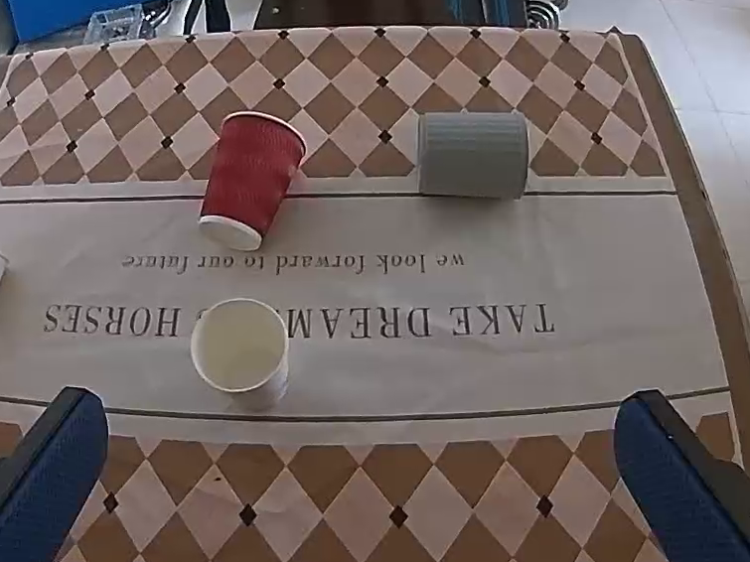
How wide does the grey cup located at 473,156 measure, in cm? 10.2 centimeters
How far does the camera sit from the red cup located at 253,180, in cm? 54.2 centimeters
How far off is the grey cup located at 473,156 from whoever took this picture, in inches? 21.6 inches
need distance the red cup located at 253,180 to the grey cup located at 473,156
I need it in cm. 19.9 centimeters
